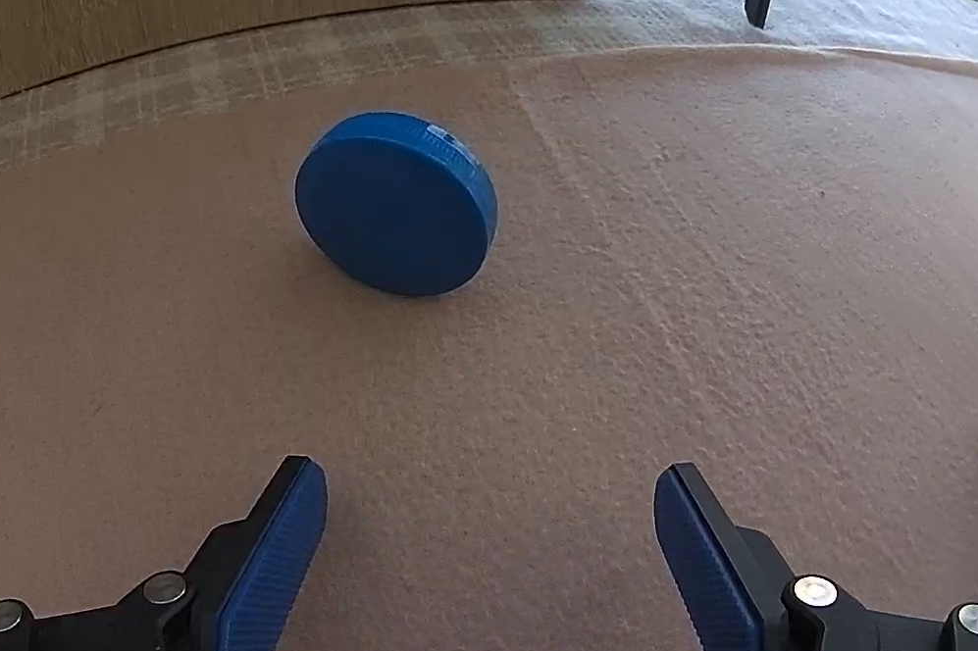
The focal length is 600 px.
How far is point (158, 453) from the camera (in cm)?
12.5
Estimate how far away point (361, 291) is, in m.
0.159
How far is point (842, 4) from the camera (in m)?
0.375
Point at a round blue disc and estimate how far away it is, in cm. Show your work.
Position in the image: (397, 204)
Endpoints: (305, 157), (489, 249)
Size in pixels = sqrt((489 - 305)^2 + (249 - 157)^2) = 206 px
Real size: about 4.8 cm
Depth = focal length * real size / size in pixels = 600 * 4.8 / 206 = 14.0 cm
